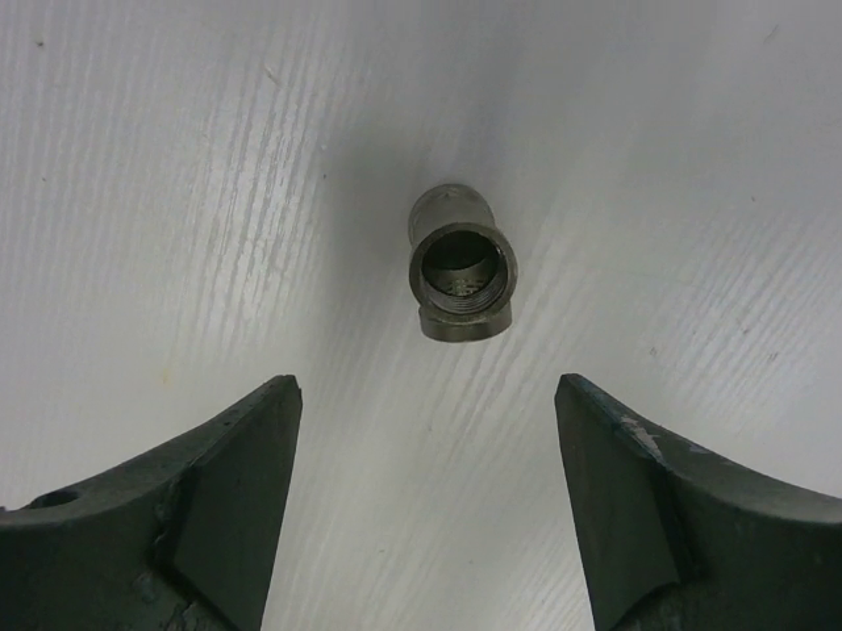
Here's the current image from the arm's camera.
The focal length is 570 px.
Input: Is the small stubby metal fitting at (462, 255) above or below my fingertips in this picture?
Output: In the picture, the small stubby metal fitting at (462, 255) is above the fingertips.
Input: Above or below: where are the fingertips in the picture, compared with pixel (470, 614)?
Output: The fingertips appear above pixel (470, 614) in the picture.
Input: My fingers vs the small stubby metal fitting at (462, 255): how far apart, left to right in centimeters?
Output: 0.9 cm to the right, roughly.
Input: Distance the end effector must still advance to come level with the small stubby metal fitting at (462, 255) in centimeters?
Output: 2.4 cm in the pointing direction.
